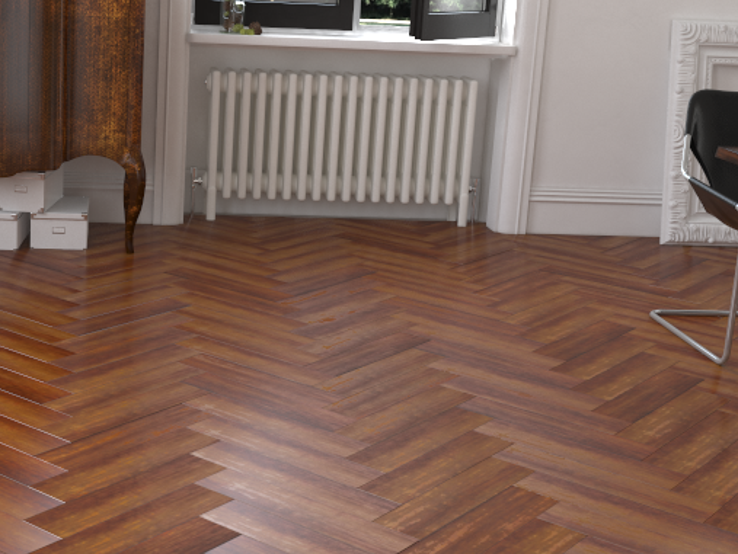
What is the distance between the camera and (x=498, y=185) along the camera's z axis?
20.8 feet

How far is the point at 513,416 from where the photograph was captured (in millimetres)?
3860

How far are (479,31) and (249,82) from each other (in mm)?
1132

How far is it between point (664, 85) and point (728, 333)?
2.24 meters

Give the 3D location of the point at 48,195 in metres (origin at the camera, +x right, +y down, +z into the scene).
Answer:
(-1.38, -0.35, 5.45)

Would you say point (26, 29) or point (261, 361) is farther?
point (26, 29)

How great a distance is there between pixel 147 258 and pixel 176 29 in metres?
1.14

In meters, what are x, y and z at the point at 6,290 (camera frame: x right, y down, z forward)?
(-1.36, 0.05, 4.75)

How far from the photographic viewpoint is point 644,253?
6151mm

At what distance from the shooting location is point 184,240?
5754 mm

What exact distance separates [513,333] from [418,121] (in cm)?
200

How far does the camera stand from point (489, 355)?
4427 mm

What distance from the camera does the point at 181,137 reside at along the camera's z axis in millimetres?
5971

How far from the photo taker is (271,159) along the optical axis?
621cm

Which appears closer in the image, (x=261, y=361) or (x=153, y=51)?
(x=261, y=361)

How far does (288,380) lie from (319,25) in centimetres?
270

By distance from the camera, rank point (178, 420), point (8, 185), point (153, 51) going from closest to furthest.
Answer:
1. point (178, 420)
2. point (8, 185)
3. point (153, 51)

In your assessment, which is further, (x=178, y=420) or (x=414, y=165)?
(x=414, y=165)

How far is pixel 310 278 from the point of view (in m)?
5.26

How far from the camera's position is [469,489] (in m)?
3.31

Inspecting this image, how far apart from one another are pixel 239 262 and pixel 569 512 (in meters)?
2.52

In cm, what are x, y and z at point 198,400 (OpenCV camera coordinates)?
(-50, 36, 377)

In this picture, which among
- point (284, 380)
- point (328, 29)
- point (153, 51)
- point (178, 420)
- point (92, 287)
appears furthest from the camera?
point (328, 29)
